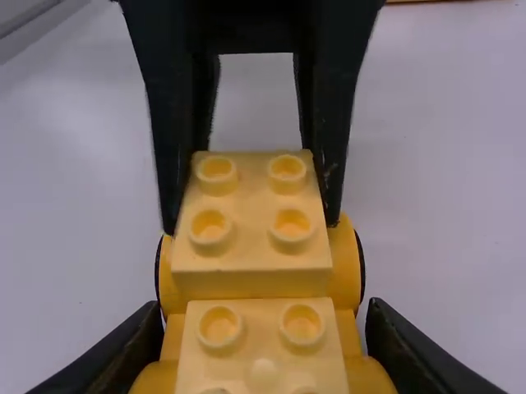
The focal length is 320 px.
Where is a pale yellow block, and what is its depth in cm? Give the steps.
Location: (269, 346)
Edges: (182, 345), (339, 345)
Span in pixels = 339 − 182 = 157 px
True span ≈ 3.1 cm
Distance = focal length × true span / span in pixels = 320 × 3.1 / 157 = 6.3 cm
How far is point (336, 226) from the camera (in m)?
0.090
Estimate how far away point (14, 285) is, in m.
0.124
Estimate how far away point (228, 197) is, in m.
0.079
